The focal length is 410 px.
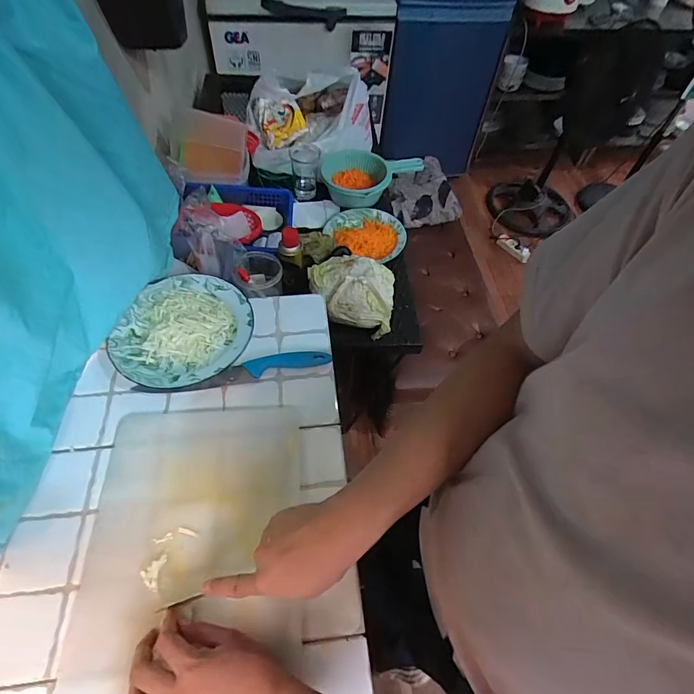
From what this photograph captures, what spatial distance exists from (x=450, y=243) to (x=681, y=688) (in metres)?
1.468

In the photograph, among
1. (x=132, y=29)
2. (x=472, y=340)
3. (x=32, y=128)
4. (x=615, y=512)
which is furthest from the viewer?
(x=472, y=340)

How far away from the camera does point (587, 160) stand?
2180mm

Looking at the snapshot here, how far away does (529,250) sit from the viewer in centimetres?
197.8

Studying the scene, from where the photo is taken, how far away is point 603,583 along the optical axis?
209mm

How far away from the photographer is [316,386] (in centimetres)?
62.5

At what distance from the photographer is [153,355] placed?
62.5 centimetres

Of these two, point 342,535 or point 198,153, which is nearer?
point 342,535

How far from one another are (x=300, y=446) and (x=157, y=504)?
0.190m

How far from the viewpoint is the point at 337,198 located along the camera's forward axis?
3.477ft

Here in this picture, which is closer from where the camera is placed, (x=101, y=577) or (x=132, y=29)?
(x=101, y=577)

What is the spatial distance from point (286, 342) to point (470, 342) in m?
0.771

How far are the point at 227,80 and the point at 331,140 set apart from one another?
0.708 m

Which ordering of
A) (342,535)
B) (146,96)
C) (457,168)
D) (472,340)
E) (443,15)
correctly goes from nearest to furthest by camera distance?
(342,535)
(146,96)
(472,340)
(443,15)
(457,168)

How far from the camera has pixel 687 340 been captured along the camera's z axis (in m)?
0.192

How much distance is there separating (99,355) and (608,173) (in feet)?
8.541

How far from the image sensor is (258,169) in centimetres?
112.2

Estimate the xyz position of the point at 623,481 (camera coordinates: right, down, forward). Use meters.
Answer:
(0.143, 0.070, 0.210)

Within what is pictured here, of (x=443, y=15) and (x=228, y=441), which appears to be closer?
(x=228, y=441)

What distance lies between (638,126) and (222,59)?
2177 mm

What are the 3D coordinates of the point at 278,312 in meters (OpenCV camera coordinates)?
(-0.116, -0.059, 0.690)

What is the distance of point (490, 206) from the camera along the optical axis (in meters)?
2.192

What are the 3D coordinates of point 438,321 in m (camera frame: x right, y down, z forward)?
(0.293, -0.081, 1.302)
